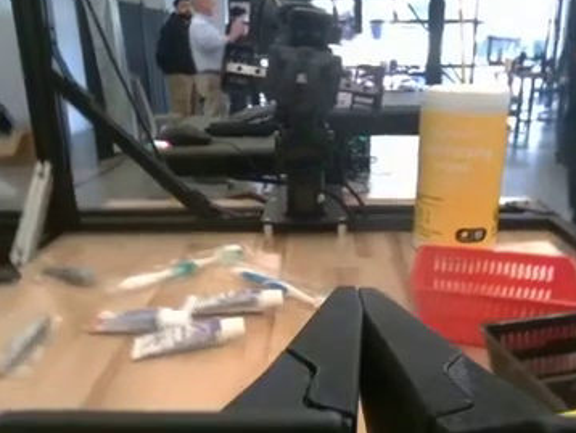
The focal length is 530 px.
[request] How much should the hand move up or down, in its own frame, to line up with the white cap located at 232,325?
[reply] 8.0 in down
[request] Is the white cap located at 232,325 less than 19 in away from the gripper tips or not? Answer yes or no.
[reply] yes
